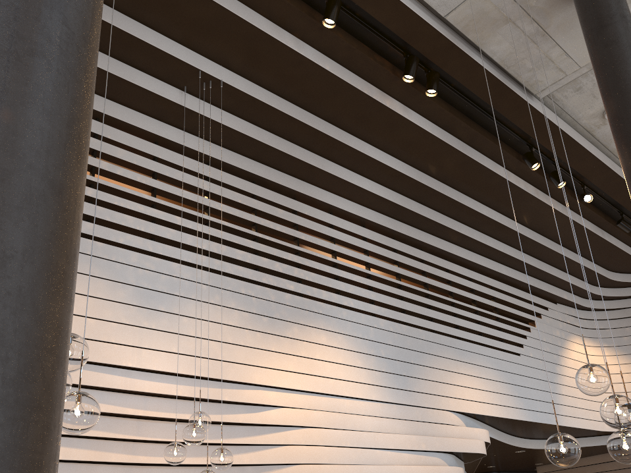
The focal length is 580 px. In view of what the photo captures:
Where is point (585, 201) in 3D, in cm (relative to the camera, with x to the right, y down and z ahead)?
(392, -50, 856)

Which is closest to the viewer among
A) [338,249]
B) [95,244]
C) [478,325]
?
[95,244]

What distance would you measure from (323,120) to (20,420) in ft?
19.8

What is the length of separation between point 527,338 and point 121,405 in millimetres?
7044

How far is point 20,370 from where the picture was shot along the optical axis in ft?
2.51

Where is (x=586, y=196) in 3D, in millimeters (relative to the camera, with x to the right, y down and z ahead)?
(3928, -568, 8554)

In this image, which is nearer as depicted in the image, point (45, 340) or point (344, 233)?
point (45, 340)

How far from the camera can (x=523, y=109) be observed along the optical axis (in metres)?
6.94

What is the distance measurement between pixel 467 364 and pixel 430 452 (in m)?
1.70

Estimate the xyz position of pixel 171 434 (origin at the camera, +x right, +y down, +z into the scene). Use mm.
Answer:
(-1250, 1712, 4879)

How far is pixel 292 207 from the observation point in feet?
22.5

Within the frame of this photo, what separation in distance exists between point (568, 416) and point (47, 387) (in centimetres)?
1030

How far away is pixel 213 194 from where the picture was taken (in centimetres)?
612

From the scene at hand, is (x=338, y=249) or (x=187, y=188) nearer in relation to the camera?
(x=187, y=188)

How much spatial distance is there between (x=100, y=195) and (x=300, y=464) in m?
3.16

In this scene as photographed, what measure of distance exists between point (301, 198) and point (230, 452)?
3.57 m

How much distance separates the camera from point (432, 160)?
7.43m

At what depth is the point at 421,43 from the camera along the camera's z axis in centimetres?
596

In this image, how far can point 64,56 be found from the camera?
3.37ft

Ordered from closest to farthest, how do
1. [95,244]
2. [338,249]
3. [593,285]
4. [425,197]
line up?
[95,244] < [338,249] < [425,197] < [593,285]

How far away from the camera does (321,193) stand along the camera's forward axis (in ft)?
23.3

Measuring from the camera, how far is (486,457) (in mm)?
11591

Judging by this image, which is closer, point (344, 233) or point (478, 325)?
point (344, 233)
